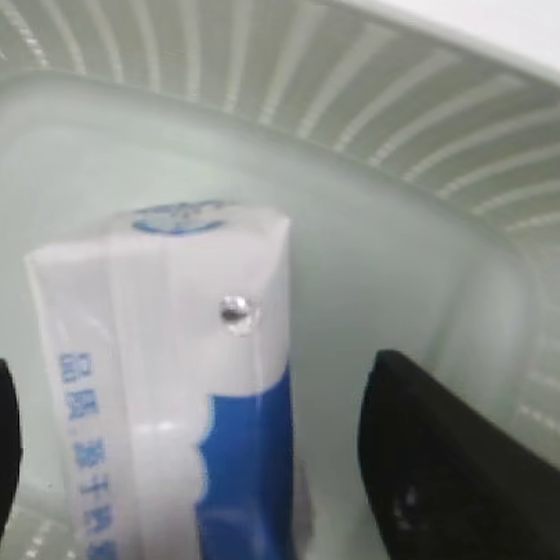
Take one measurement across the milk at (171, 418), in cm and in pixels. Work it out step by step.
Physical size ≈ 3.1 cm
Edge pixels: (64, 427), (291, 410)
Apparent size = √((291 - 64)² + (427 - 410)²) = 228 px
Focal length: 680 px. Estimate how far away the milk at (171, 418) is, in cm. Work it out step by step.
Distance = focal length × physical size / apparent size = 680 × 3.1 / 228 = 9.2 cm
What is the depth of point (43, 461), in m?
0.199
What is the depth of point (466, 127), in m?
0.143
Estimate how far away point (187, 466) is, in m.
0.091
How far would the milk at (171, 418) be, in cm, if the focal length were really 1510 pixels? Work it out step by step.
Distance = focal length × physical size / apparent size = 1510 × 3.1 / 228 = 20.5 cm
